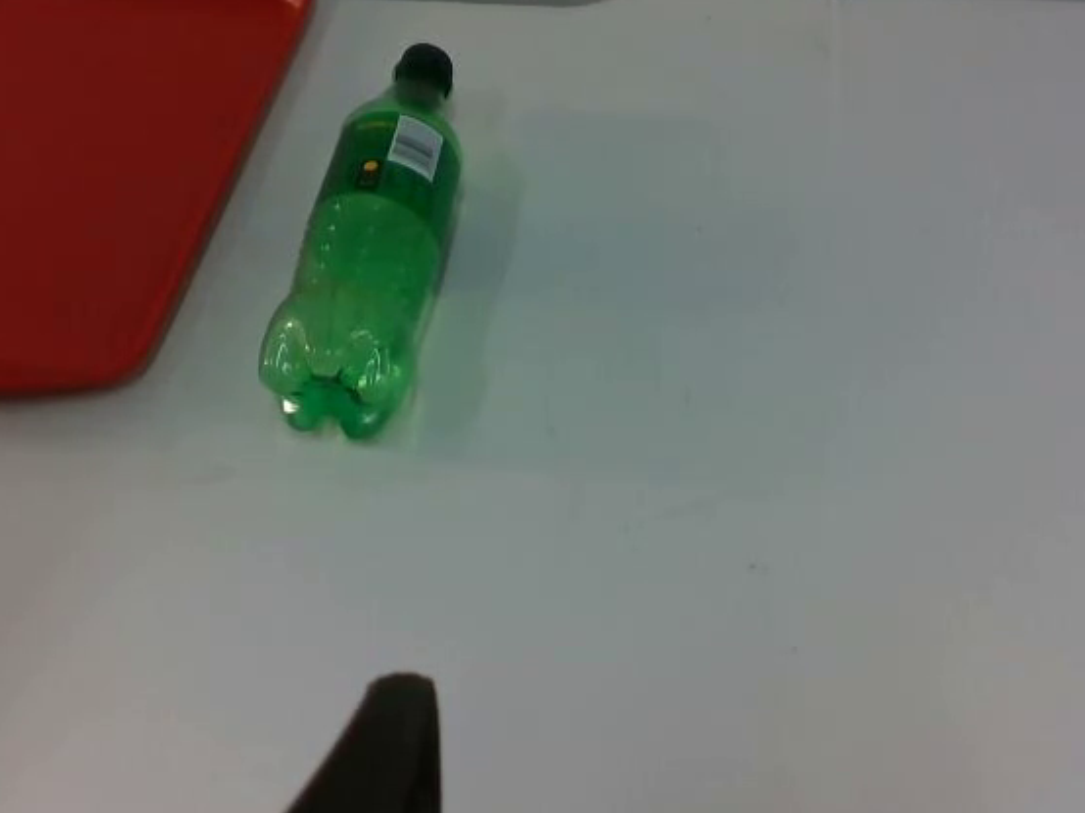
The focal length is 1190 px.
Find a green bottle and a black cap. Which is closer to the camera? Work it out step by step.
Green bottle: pixel (341, 337), depth ≈ 48.2 cm
Black cap: pixel (424, 63), depth ≈ 62.3 cm
Comparison: 48.2 < 62.3
Answer: green bottle
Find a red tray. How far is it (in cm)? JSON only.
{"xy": [71, 81], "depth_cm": 68.4}
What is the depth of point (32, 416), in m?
0.52
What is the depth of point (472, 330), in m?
0.55
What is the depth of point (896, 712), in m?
0.42
